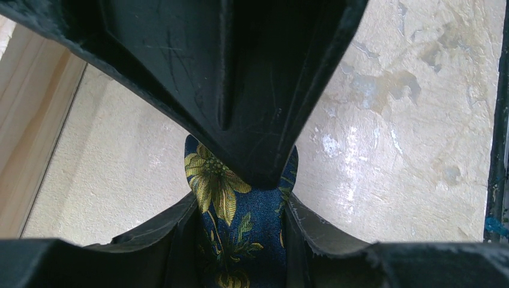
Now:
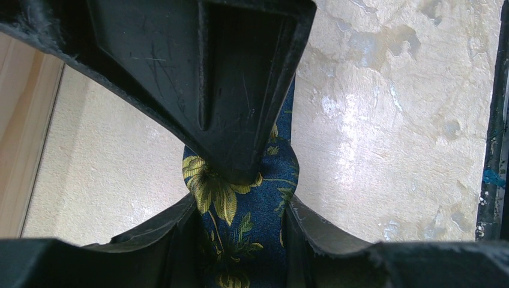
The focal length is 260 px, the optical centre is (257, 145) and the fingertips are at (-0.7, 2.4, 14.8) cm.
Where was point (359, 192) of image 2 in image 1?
[358, 234]
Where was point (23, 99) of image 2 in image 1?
[32, 124]
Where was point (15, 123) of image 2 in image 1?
[21, 147]
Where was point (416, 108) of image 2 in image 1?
[417, 152]
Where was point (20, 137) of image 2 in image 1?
[24, 160]
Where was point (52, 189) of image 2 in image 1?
[49, 212]
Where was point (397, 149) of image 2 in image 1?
[397, 192]
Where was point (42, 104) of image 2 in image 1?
[51, 127]
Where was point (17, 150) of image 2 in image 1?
[20, 173]
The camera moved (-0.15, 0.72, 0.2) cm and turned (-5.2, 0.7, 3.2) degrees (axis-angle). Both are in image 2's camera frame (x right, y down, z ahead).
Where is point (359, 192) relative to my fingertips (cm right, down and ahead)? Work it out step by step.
Same point in image 1: (358, 234)
Lens distortion: small
Without the rotation = (358, 234) rotated by (5.2, -0.7, -3.2) degrees = (356, 203)
Parallax in y = 203 - 192 = 11 px
Pixels from centre = 203 - 145 = 58 px
Depth = (focal length × move down - pixels from centre × move ahead) / parallax = (260 × 0.72 - 58 × 0.2) / 11 = (187.2 - 11.6) / 11 = 175.6 / 11 = 16.0 cm
Right of the camera = (x - centre x) × depth / focal length = (359 - 257) × 16.0 / 260 = 6.3 cm
Down from the camera = (y - centre y) × depth / focal length = (192 - 145) × 16.0 / 260 = 2.9 cm
From the fingertips = (right, down, depth) - fingertips = (6.3, 2.9, 16.0) - (-0.7, 2.4, 14.8) = (7.0, 0.5, 1.2) cm
Between the fingers? no
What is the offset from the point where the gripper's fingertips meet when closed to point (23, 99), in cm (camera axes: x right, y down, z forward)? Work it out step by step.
Same point in image 1: (32, 124)
Lens distortion: small
Without the rotation = (32, 124) rotated by (5.2, -0.7, -3.2) degrees = (23, 113)
Parallax in y = 113 - 99 = 14 px
Pixels from centre = 113 - 145 = -32 px
Depth = (focal length × move down - pixels from centre × move ahead) / parallax = (260 × 0.72 - (-32) × 0.2) / 14 = (187.2 - (-6.4)) / 14 = 193.6 / 14 = 13.8 cm
Right of the camera ≈ -12.6 cm
Down from the camera ≈ -2.4 cm
From the fingertips = (right, down, depth) - fingertips = (-12.6, -2.4, 13.8) - (-0.7, 2.4, 14.8) = (-11.9, -4.8, -1.0) cm
Between the fingers? no
